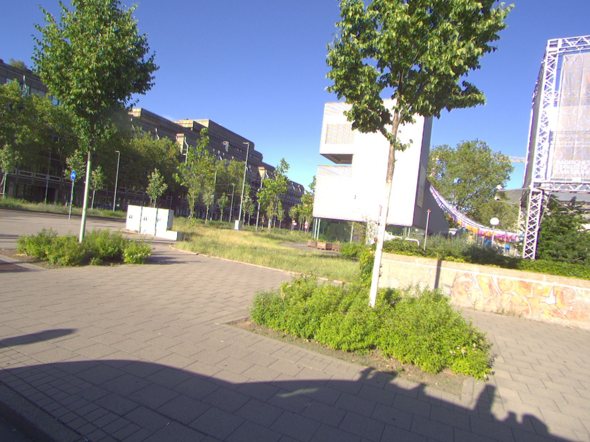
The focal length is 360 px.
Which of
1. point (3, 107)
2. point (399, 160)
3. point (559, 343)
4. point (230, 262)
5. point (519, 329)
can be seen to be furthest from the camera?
point (3, 107)

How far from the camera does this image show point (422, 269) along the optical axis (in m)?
8.58

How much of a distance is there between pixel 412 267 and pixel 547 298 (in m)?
2.63

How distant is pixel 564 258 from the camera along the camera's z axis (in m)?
14.3

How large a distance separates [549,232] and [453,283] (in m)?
8.39

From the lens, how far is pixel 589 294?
7.21 meters

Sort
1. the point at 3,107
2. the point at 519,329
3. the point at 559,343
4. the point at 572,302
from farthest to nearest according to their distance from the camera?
the point at 3,107 > the point at 572,302 > the point at 519,329 > the point at 559,343

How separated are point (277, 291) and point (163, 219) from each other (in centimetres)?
1308

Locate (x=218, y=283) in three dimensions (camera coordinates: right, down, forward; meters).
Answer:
(-1.58, 1.24, 7.37)

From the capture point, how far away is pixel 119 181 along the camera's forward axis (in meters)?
68.4

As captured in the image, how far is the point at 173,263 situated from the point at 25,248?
10.9 feet

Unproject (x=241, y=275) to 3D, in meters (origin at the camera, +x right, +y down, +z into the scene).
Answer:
(-1.28, 1.25, 8.56)

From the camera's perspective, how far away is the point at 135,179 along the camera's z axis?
2658 inches

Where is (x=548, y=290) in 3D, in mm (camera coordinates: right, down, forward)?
(5080, 1340, 7505)

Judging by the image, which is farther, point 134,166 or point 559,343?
point 134,166

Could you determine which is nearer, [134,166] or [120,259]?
[120,259]

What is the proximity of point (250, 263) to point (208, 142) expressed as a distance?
17.3 m

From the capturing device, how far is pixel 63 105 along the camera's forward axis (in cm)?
810

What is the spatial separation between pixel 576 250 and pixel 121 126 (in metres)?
15.5

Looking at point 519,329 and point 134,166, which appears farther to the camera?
point 134,166

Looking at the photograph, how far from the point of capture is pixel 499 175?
6883cm

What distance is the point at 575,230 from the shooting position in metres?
13.8

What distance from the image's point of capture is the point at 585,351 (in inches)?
221
